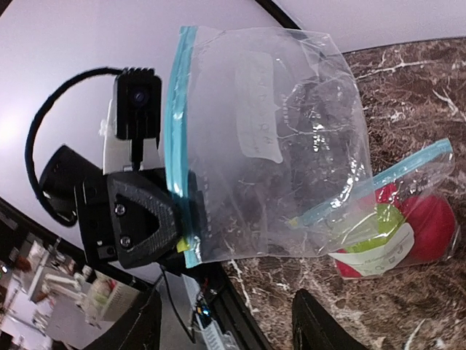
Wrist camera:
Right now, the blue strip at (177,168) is 67 millimetres from the gripper tips.
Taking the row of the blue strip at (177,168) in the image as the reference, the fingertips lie below it.
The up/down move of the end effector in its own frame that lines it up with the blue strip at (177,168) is 38 millimetres up.
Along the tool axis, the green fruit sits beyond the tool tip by 95 millimetres.
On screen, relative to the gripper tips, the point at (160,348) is lower.
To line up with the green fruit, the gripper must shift right.
